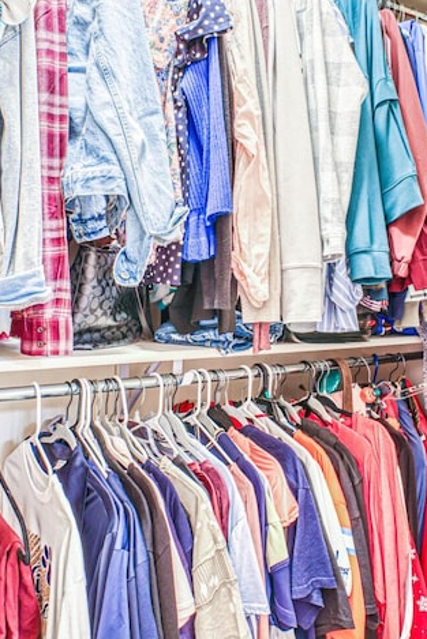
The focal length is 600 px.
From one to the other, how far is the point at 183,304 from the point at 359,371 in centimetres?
80

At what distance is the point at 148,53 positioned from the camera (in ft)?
3.56

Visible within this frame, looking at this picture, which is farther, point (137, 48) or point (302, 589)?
point (302, 589)

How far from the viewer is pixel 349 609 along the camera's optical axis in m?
1.29

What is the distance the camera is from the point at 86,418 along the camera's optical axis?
1314 mm

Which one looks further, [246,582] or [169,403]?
[169,403]

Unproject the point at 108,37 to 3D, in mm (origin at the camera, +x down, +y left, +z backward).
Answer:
(-503, 187, -1044)

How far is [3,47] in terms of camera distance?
994 mm

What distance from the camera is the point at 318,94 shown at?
1.32 m

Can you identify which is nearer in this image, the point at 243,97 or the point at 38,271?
the point at 38,271

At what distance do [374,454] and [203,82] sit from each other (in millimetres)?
937

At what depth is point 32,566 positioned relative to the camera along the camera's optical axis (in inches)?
50.2

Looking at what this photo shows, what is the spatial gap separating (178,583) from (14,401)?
1.82 ft

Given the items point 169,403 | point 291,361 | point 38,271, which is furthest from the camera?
point 291,361

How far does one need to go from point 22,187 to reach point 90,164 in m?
0.13

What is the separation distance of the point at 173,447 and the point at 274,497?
237mm

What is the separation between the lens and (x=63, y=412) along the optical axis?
1531 millimetres

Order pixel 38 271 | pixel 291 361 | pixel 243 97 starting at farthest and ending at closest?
pixel 291 361 > pixel 243 97 > pixel 38 271

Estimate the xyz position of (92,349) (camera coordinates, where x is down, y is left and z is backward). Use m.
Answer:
(0.06, 0.27, -1.31)

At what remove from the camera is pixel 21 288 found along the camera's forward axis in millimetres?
1003

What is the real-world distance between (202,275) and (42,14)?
0.57 meters

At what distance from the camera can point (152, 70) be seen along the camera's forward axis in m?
1.08

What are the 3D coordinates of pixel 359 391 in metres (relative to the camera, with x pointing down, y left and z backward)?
(0.19, -0.39, -1.63)
